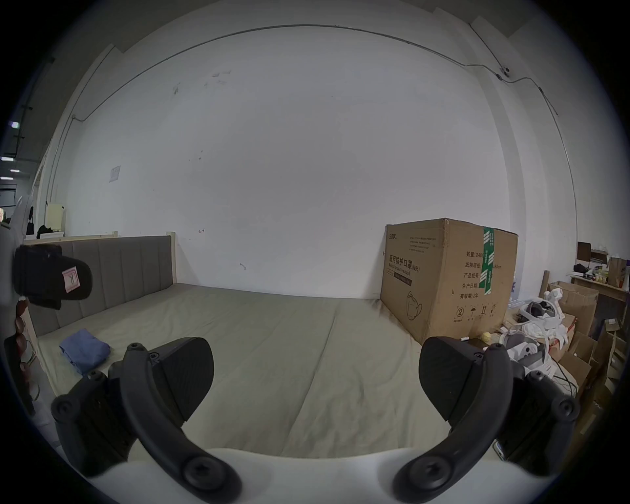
Q: The surface at (x=449, y=314) is how far from the camera? (in centimetres) Digits only.
A: 57.9
Q: Give me the direct distance from the surface at (x=214, y=109) to the surface at (x=386, y=145). (in centimetres) Digits only.
A: 137.6
Q: Are the camera and the surface at (x=214, y=109) separated by more than 52 cm? True or false?
A: true
Q: Is it the case that the surface at (x=471, y=284) lies farther from the camera than the surface at (x=386, y=145)? True or false?
A: false
Q: What's the depth to the surface at (x=219, y=174)? (in centimetres) Digits only.
A: 112.4
Q: depth of the surface at (x=349, y=391)
(in centimetres) Digits only.
A: 39.3
